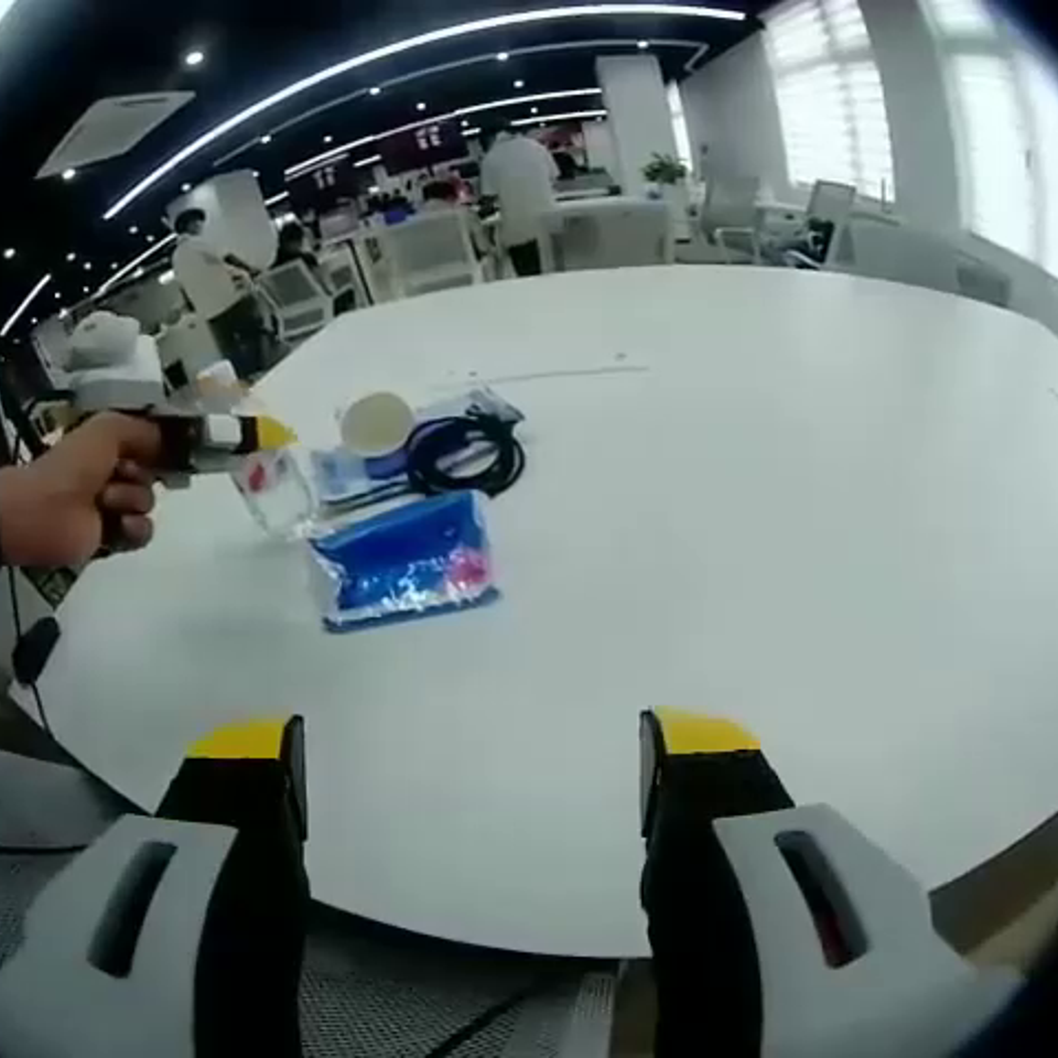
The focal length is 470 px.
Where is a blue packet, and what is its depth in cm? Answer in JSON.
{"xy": [404, 563], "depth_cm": 34.0}
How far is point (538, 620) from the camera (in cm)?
29.5
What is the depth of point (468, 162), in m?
2.428
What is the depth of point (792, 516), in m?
0.298
